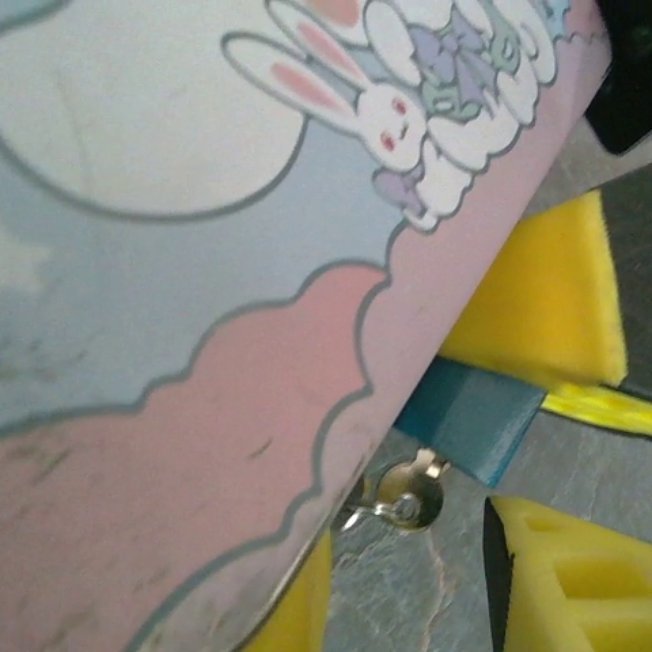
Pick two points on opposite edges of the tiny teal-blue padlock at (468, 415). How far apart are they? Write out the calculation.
Real size ≈ 1.9 cm
Edge pixels: (443, 457), (494, 373)
Size in pixels = √((494 − 443)² + (457 − 373)²) = 98 px
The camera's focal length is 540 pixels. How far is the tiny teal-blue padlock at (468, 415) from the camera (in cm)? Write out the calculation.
Depth = focal length × real size / size in pixels = 540 × 1.9 / 98 = 10.5 cm
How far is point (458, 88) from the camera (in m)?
0.082
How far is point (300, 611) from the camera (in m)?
0.062
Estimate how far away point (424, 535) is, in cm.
15.7
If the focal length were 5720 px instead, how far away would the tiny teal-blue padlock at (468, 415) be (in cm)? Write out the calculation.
Depth = focal length × real size / size in pixels = 5720 × 1.9 / 98 = 110.9 cm
